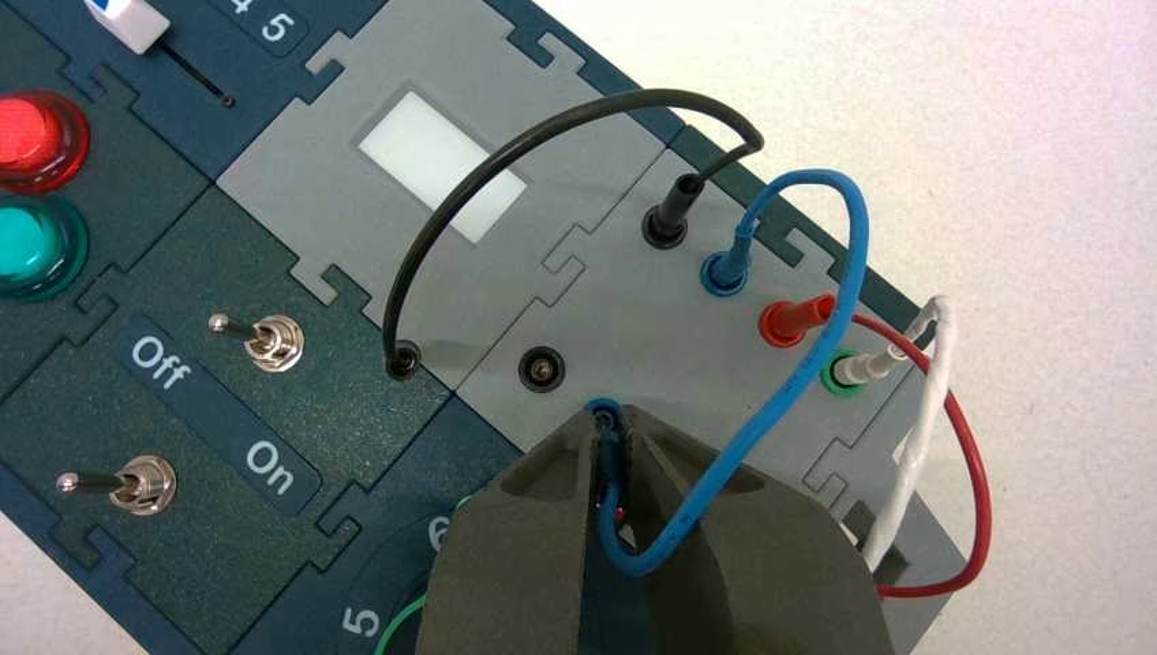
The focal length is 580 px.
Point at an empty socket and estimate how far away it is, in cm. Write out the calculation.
Pixel: (542, 366)
Edges: (519, 369), (565, 369)
Span in the image = 565 - 519 = 46 px
True span ≈ 1.3 cm
Depth = focal length * true span / span in the image = 580 * 1.3 / 46 = 16.4 cm
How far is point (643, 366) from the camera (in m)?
0.17
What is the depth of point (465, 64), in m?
0.18
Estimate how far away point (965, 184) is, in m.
0.26
